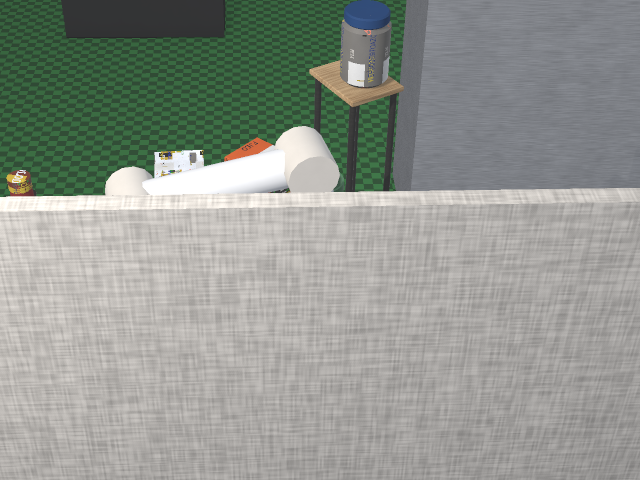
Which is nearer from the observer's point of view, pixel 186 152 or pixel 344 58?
pixel 344 58

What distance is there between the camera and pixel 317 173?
1202 mm

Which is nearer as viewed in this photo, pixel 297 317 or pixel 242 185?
pixel 297 317

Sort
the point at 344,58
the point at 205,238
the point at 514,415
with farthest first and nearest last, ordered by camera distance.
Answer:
1. the point at 344,58
2. the point at 514,415
3. the point at 205,238

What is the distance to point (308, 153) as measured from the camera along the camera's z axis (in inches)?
46.93

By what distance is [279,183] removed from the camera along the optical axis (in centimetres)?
122.1

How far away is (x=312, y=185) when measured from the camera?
1.211 metres

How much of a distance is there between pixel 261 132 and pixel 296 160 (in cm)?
197.1

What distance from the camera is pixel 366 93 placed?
53.06 inches

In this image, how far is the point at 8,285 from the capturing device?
86.1 cm

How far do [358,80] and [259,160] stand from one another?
209 millimetres

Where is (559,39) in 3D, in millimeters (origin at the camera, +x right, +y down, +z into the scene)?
(556, -466, 2378)

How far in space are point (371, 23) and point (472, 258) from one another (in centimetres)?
51.9

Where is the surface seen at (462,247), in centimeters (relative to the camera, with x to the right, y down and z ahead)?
(12.0, 0.6, 86.3)

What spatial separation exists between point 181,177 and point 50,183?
177.6 centimetres

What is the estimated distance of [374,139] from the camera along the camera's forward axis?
3126 mm

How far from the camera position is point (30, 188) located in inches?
52.46

